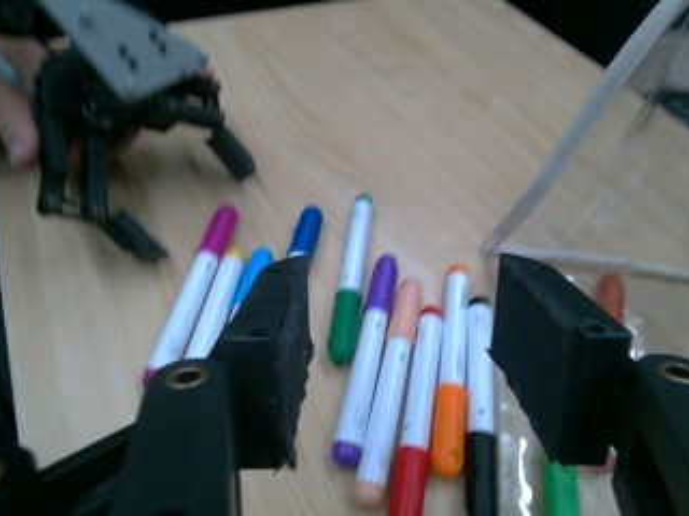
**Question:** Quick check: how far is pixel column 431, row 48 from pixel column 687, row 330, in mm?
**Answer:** 377 millimetres.

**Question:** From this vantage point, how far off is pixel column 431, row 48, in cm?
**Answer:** 51.6 centimetres.

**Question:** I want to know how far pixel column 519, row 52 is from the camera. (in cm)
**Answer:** 52.8 centimetres.

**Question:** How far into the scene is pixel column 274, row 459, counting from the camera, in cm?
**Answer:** 7.7 centimetres.

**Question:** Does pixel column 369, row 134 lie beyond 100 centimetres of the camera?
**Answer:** No.

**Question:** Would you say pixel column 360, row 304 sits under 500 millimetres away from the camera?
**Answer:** Yes.

